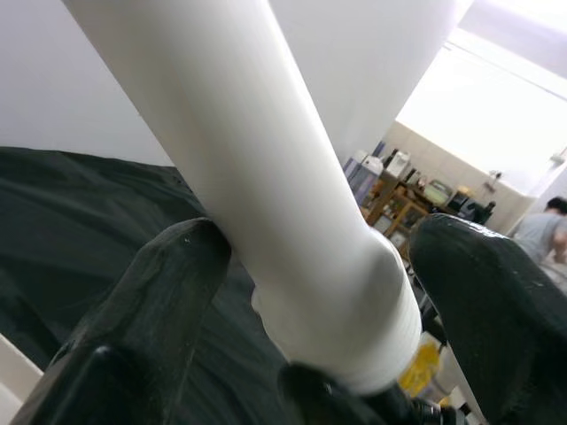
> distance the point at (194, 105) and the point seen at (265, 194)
Approximately 0.023 meters.
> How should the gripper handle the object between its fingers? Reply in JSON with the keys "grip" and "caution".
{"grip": "Close the fingers evenly on both sides of the object", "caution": "Its surface looks smooth, so hold it steadily and check that it does not slip"}
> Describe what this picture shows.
Black gripper fingers are around a smooth white cylindrical object with a wider rounded end, with a dark sheet on the left and a cluttered room with a person in the background on the right.
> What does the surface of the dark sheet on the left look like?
It is black with soft wrinkles and folds.
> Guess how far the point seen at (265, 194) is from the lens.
Approximately 0.078 meters.
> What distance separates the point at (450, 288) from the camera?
Approximately 0.078 meters.
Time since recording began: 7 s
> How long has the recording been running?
The recording has been running for 7 seconds.
